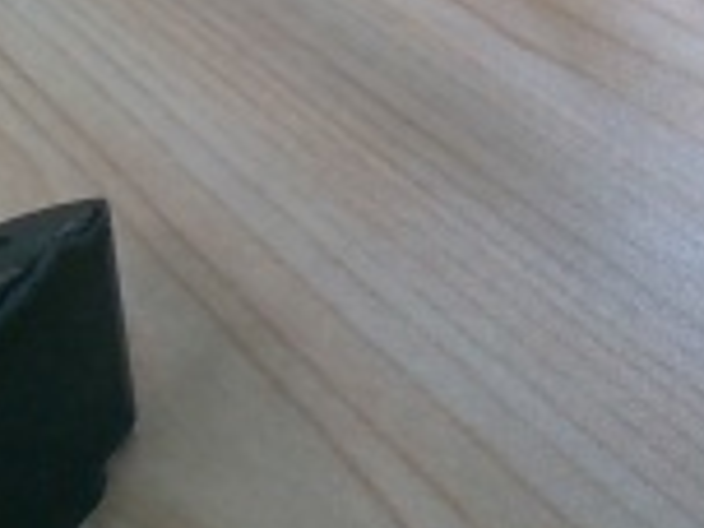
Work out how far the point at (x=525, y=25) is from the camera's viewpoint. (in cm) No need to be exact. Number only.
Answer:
11
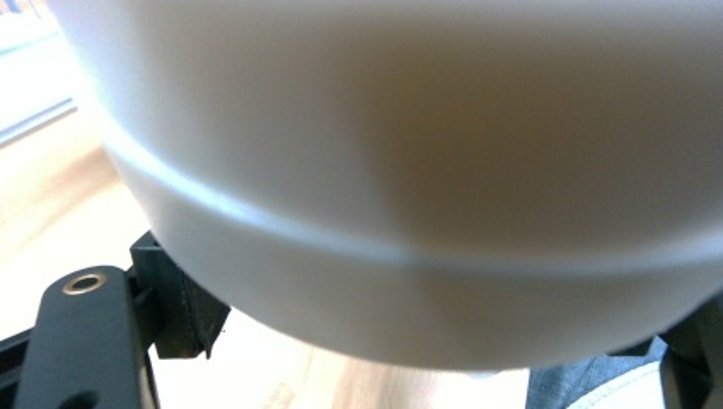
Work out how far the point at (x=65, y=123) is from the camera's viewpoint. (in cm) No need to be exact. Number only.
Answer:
25
